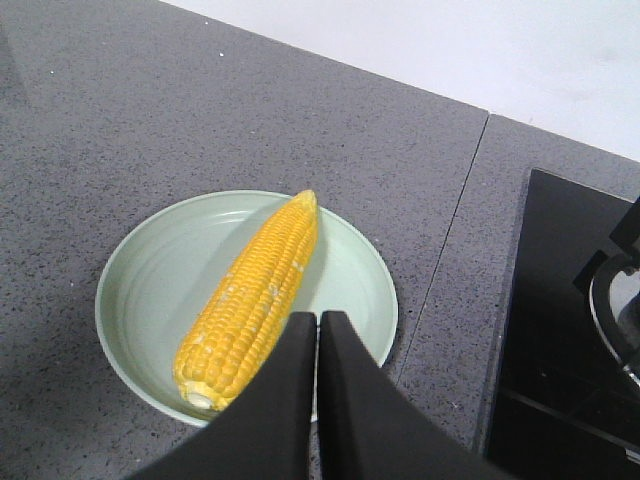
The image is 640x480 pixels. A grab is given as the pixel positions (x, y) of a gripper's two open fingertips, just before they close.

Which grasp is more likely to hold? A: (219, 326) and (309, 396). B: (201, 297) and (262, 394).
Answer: B

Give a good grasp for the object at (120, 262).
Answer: [[215, 278], [308, 316]]

